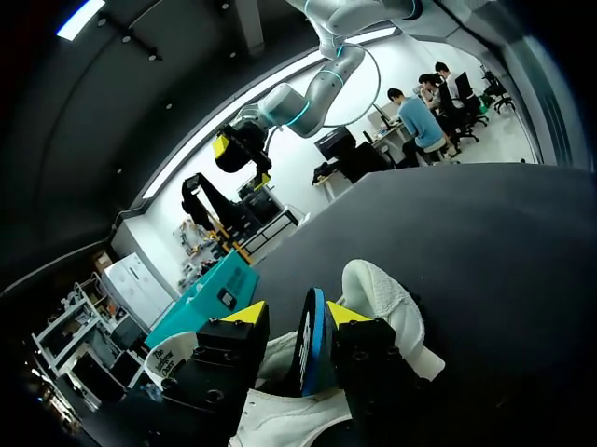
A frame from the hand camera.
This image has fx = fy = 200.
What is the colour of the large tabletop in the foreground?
Dark grey
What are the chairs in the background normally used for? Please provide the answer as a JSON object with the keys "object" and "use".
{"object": "chair", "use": "sitting"}
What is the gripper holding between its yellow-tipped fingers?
A thin blue and black insole-like piece
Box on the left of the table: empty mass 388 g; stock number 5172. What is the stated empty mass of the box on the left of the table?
The stated empty mass of the box is 388 g.
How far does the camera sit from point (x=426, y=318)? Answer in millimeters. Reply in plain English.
Maybe 157 mm.
